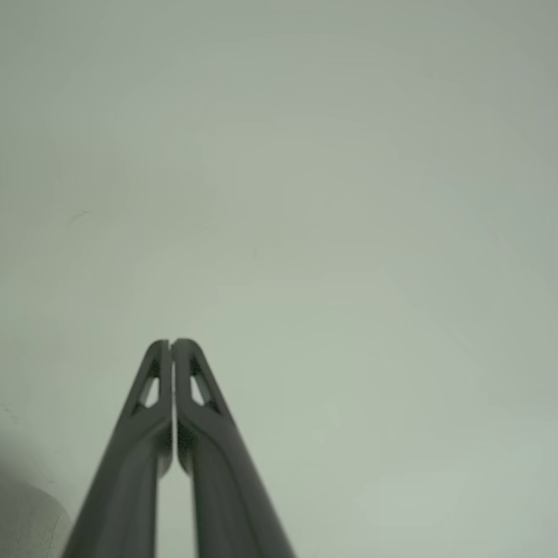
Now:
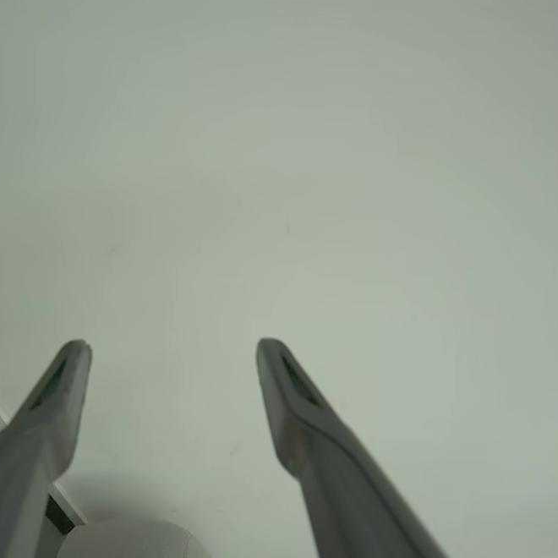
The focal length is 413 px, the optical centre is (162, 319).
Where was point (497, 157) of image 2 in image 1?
[443, 256]
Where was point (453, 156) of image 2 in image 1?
[410, 242]
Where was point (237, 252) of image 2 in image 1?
[200, 258]
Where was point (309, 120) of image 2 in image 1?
[306, 163]
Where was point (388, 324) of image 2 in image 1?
[305, 368]
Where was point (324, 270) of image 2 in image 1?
[269, 302]
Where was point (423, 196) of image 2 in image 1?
[374, 267]
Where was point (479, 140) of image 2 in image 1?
[435, 237]
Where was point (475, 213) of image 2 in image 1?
[408, 297]
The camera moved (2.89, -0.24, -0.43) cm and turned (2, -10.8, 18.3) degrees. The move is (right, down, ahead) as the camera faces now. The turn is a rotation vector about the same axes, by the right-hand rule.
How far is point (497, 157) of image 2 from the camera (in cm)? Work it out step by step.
Same point in image 1: (443, 256)
Lens distortion: too large to triangulate
Depth ≈ 49.9 cm
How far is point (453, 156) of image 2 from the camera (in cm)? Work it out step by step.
Same point in image 1: (410, 242)
Lens distortion: too large to triangulate
Depth ≈ 50.1 cm
